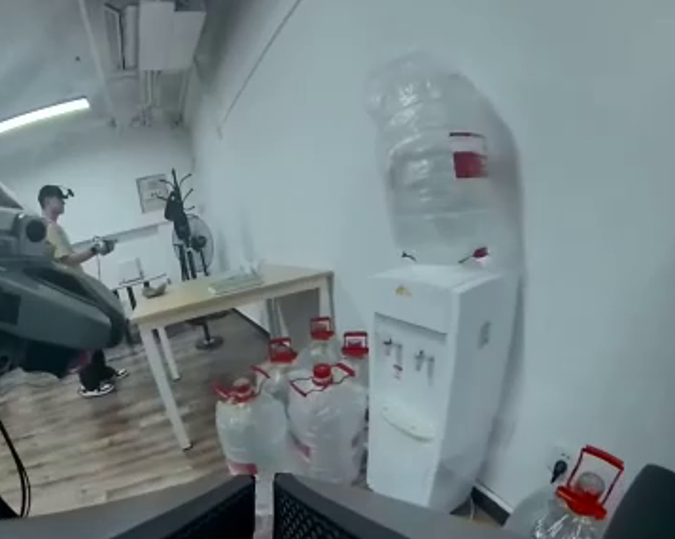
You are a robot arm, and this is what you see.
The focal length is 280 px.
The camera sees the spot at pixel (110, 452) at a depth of 986 millimetres.
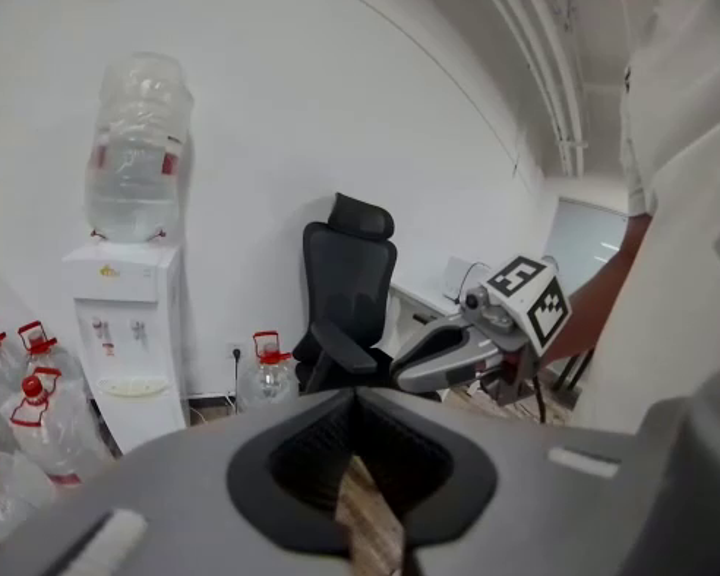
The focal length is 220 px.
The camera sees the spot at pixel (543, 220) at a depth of 2663 millimetres.
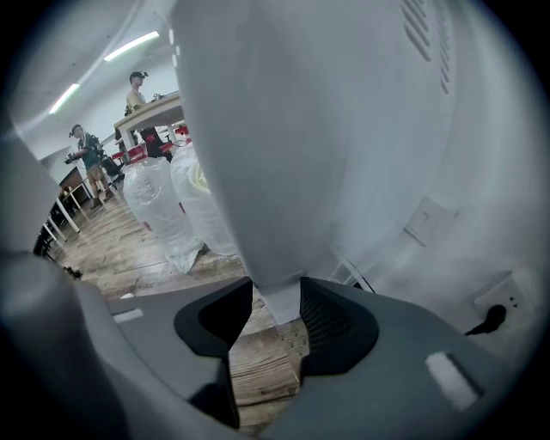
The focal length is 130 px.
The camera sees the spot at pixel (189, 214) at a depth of 399 millimetres.
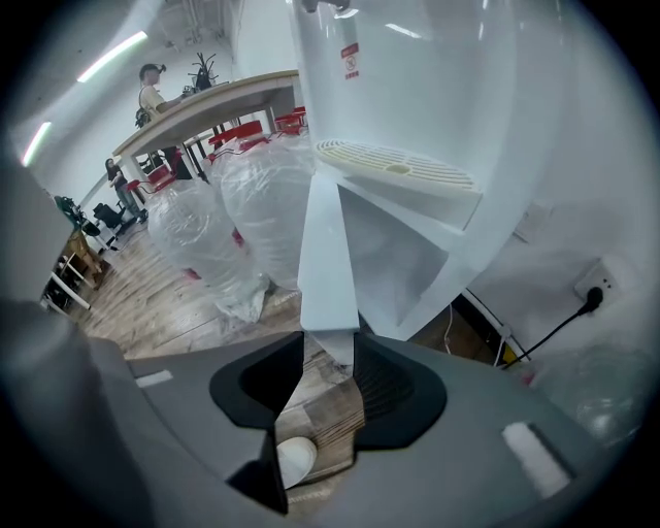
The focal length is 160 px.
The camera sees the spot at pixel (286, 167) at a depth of 287 millimetres.
